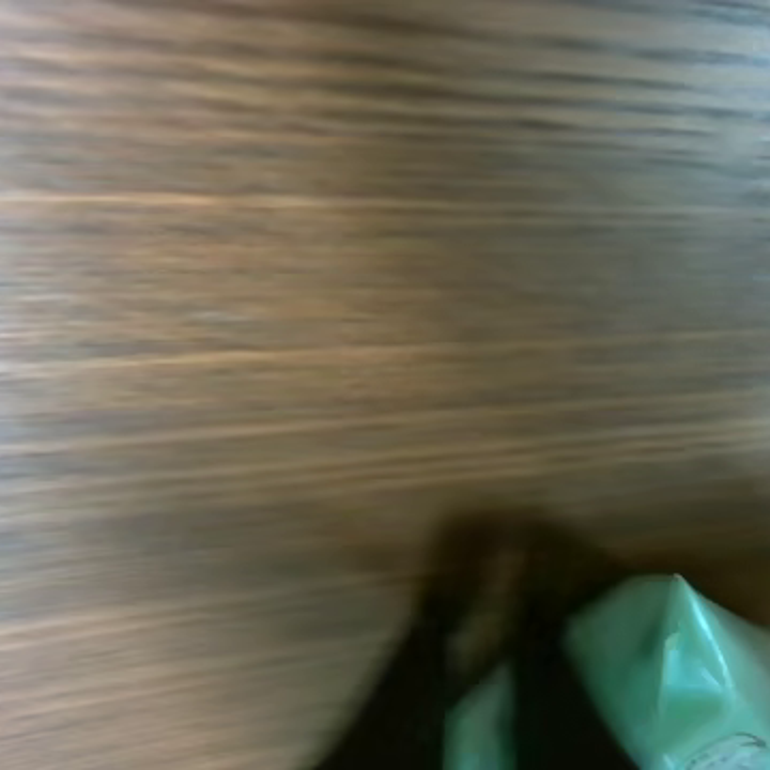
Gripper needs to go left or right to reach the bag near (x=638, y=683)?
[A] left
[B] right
B

